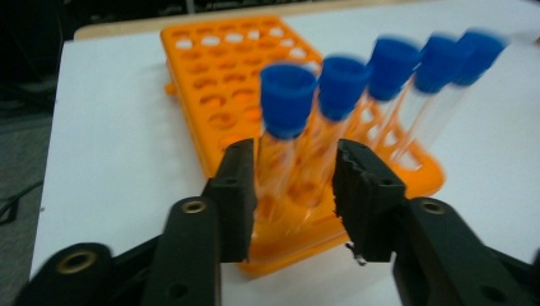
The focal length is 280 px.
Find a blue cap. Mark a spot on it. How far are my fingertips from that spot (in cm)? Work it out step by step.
Where the fingertips would meet: pixel (293, 172), depth ≈ 11.4 cm
Blue cap: pixel (344, 79), depth ≈ 8.6 cm
Forward = object depth − fingertip depth = 8.6 − 11.4 = -2.8 cm
Right of the fingertips ≈ 1.4 cm
Down from the fingertips ≈ -3.0 cm
Total distance = √(forward² + right² + down²) = √((-2.8)² + 1.4² + (-3.0)²) = 4.3 cm
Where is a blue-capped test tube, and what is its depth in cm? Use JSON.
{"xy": [287, 80], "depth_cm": 8.7}
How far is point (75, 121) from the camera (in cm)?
24.0
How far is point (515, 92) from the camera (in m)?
0.308
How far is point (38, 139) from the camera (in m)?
1.080
